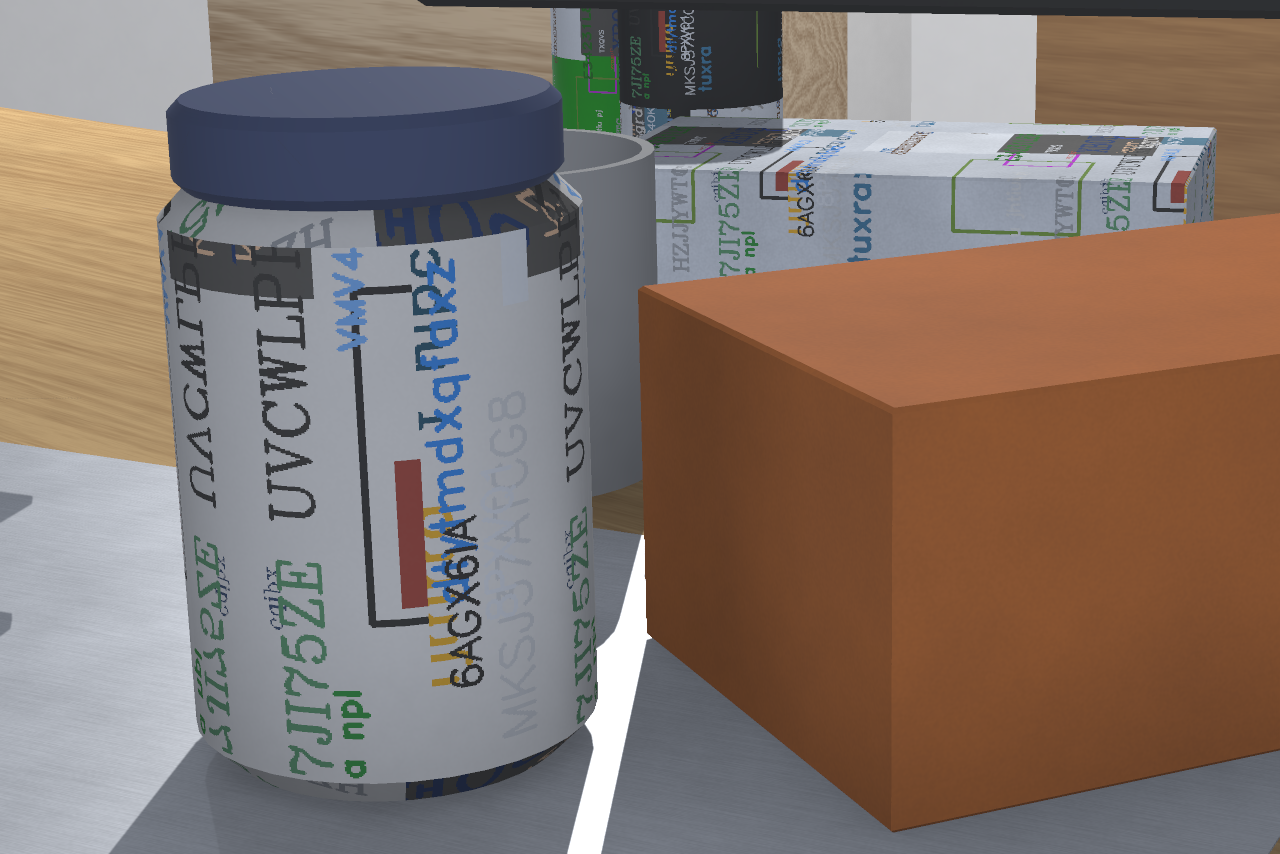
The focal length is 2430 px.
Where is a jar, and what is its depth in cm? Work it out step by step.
Pixel: (381, 426)
Endpoints: (361, 68), (402, 799)
Size in pixels = √((402 − 361)² + (799 − 68)²) = 732 px
Real size ≈ 12.9 cm
Distance from the camera = focal length × real size ÷ size in pixels = 2430 × 12.9 ÷ 732 = 42.8 cm
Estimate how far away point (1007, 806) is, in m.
0.407
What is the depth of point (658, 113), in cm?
76.9
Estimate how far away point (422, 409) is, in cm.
39.3
